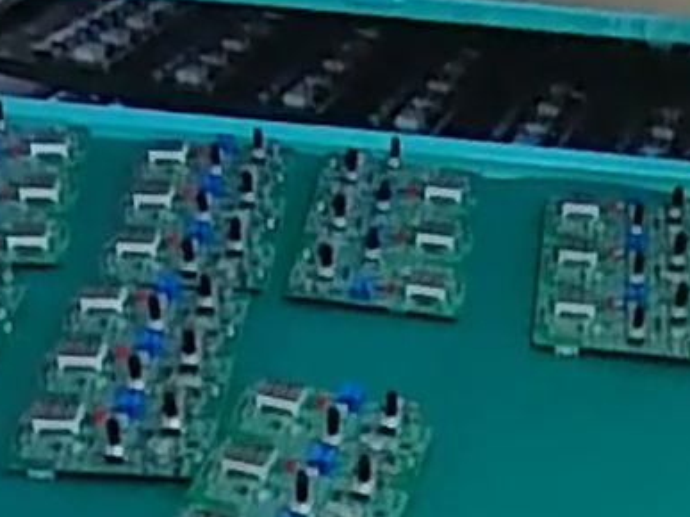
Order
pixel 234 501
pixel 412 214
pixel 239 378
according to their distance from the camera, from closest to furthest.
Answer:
pixel 234 501
pixel 239 378
pixel 412 214

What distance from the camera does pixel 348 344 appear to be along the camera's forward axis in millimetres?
808

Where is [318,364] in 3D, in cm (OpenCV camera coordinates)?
(-1.5, 5.9, 78.7)

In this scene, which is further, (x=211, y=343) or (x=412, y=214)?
(x=412, y=214)

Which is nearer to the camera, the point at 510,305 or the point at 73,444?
the point at 73,444

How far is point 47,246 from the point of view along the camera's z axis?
87.4 centimetres

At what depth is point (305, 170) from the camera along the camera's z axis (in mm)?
931

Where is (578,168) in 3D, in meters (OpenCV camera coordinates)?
(0.159, -0.061, 0.960)

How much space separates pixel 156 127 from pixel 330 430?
31.9 cm

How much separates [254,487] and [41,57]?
29.25 inches

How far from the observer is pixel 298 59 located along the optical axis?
1330 mm

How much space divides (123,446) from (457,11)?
0.358m

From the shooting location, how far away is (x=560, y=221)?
895 mm

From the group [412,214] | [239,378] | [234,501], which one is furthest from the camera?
[412,214]

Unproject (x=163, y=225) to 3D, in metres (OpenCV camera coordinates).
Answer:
(-0.113, -0.021, 0.890)

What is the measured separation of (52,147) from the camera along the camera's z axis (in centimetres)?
95.0

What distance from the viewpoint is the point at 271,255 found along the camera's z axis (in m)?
0.863

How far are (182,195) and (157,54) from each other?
0.454 metres

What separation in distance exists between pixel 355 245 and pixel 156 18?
0.607 m

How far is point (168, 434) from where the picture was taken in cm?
74.0

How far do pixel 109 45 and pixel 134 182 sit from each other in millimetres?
456

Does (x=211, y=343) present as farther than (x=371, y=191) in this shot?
No

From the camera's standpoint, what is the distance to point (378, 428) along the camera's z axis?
2.409ft
